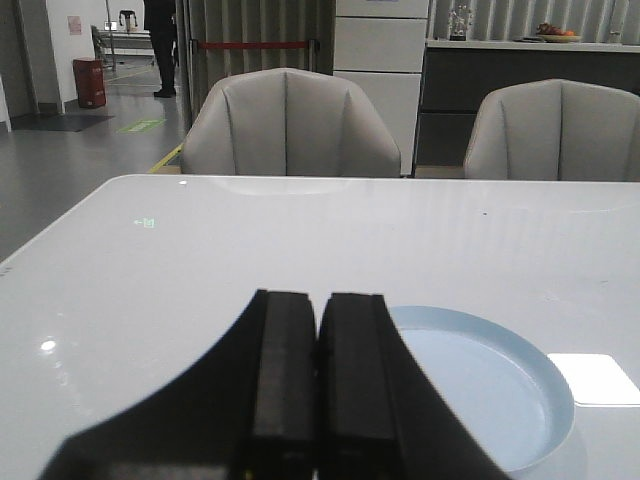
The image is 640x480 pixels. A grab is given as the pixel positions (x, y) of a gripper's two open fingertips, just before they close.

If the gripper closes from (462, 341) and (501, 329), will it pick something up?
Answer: Yes

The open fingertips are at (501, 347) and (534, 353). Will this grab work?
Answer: No

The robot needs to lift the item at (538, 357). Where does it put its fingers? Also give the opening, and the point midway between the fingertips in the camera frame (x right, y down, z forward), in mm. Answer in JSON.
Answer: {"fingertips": [[539, 398], [601, 439]], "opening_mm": 47, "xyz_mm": [178, 143, 355]}

